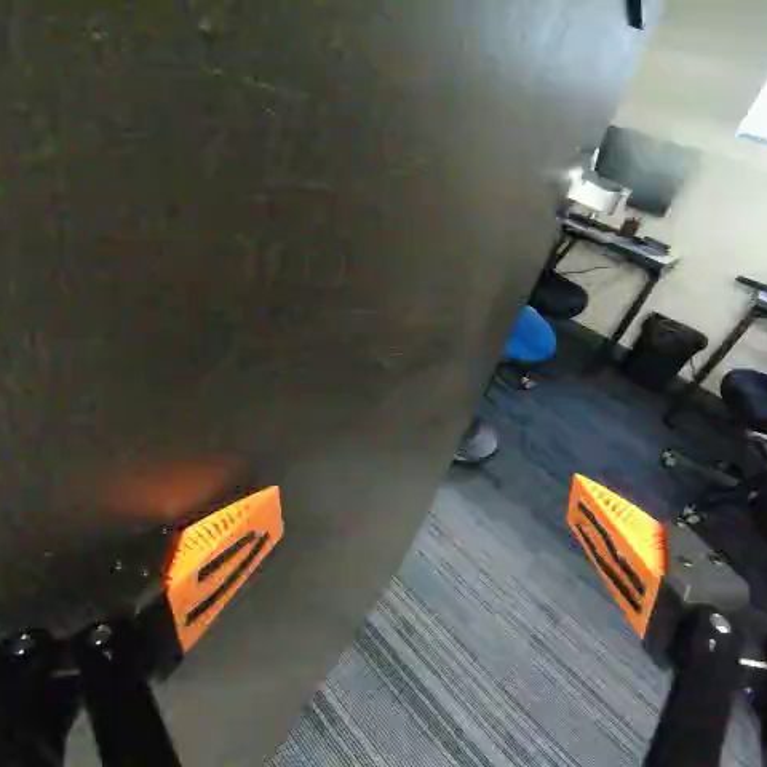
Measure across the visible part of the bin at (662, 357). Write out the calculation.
True size ≈ 44.3 cm
Edges: (648, 387), (680, 323)
Size in the image = √((680 - 648)² + (387 - 323)²) = 72 px
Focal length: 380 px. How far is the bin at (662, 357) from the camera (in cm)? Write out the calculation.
Depth = focal length · true size / size in the image = 380 · 44.3 / 72 = 233.8 cm
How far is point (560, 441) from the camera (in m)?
1.750
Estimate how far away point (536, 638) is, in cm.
101.0
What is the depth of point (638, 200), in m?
2.293
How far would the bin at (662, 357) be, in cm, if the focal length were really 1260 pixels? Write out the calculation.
Depth = focal length · true size / size in the image = 1260 · 44.3 / 72 = 775.2 cm
